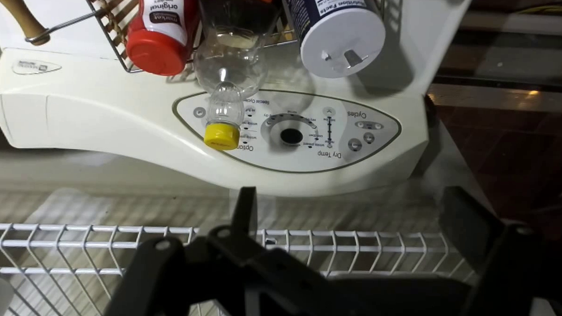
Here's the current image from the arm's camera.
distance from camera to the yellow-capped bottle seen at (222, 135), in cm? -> roughly 34.3 cm
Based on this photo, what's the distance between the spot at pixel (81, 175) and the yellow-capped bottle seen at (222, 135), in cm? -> roughly 62.4 cm
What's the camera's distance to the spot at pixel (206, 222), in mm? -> roughly 765 mm
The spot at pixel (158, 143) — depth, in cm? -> roughly 52.9 cm
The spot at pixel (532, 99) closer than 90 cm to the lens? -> no
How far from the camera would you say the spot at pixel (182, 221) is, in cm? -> roughly 76.1 cm
